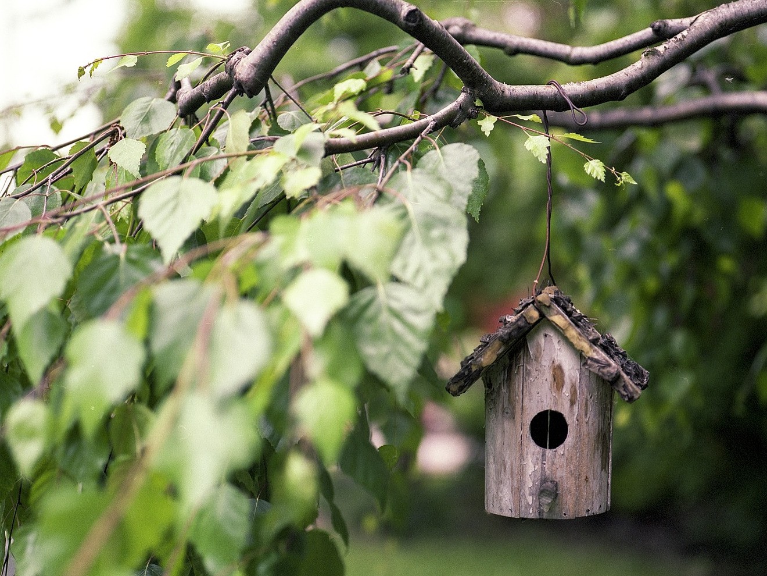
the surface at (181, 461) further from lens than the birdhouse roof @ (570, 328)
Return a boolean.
False
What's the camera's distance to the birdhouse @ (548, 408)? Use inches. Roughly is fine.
Its depth is about 31in.
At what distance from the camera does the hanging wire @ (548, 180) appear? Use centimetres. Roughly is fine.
Estimated at 72cm.
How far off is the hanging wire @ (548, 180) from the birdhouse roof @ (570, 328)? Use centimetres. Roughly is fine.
I'd say 12cm.
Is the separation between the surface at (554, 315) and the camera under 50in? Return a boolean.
True
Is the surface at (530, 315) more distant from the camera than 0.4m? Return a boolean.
True
